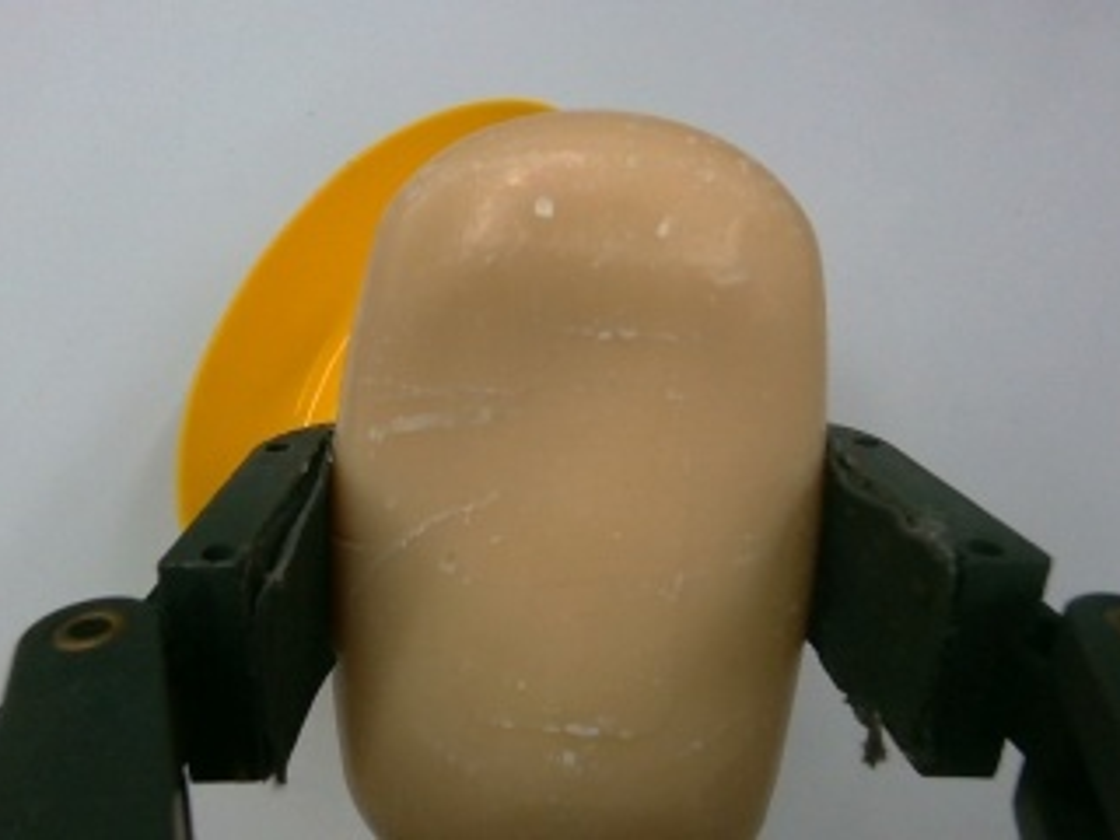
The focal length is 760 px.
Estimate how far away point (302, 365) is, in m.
0.176
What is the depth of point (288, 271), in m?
0.167
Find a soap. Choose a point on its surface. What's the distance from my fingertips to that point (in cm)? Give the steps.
Where the fingertips would meet: at (569, 463), depth ≈ 11.2 cm
Soap: at (579, 418), depth ≈ 7.8 cm
Forward = object depth − fingertip depth = 7.8 − 11.2 = -3.4 cm
Right of the fingertips ≈ -0.2 cm
Down from the fingertips ≈ -0.7 cm
Distance = √(forward² + right² + down²) = √((-3.4)² + (-0.2)² + (-0.7)²) = 3.5 cm
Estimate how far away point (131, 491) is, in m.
0.208
